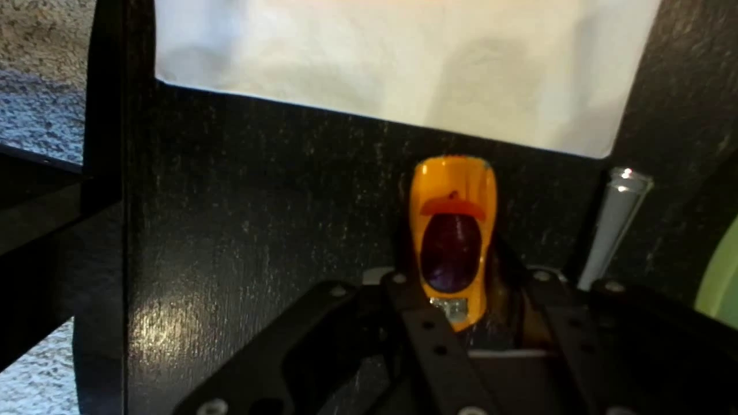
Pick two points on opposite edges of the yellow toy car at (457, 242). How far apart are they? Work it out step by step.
Physical size ~ 2.7 cm
Edge pixels: (412, 240), (489, 245)
Size in the image = sqrt((489 - 412)**2 + (245 - 240)**2) = 77 px
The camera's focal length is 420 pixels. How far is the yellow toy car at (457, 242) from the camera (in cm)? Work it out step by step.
Depth = focal length * physical size / size in the image = 420 * 2.7 / 77 = 14.7 cm
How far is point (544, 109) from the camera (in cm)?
15.1
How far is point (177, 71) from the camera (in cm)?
15.0
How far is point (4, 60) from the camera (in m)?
0.535
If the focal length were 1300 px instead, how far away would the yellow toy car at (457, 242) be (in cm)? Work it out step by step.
Depth = focal length * physical size / size in the image = 1300 * 2.7 / 77 = 45.6 cm
